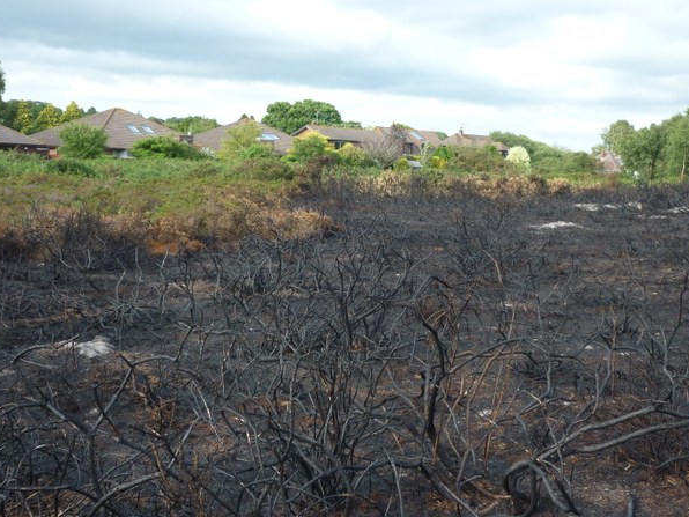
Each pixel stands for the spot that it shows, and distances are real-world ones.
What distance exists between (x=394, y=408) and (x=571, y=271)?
673 cm

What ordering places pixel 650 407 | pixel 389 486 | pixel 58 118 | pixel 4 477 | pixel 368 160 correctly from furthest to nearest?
1. pixel 58 118
2. pixel 368 160
3. pixel 389 486
4. pixel 4 477
5. pixel 650 407

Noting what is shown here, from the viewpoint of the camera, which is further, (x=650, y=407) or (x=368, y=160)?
(x=368, y=160)

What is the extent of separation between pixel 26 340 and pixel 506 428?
4.70m

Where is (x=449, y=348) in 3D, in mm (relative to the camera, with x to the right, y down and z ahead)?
(703, 604, 4810)

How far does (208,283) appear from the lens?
9.72 m

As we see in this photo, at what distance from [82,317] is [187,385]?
285 cm

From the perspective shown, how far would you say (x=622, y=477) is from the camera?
4295 mm

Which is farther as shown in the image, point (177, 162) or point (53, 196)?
point (177, 162)

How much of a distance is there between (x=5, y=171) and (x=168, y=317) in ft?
57.1

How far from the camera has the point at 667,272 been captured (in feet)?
36.5

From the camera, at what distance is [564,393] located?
568cm

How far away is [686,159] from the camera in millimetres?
39281

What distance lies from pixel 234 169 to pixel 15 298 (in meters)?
18.0

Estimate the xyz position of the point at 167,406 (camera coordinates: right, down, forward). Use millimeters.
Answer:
(-1306, 1088, 5321)

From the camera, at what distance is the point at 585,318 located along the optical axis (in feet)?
27.1

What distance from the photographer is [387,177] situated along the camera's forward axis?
29226mm

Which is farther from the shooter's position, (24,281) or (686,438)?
(24,281)

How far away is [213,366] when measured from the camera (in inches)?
252

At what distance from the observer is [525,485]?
405 cm

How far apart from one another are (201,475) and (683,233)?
51.0 ft

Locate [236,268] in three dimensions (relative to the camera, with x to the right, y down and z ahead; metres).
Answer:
(-1.45, 0.14, 9.63)

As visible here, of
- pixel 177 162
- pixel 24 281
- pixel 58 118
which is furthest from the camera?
pixel 58 118
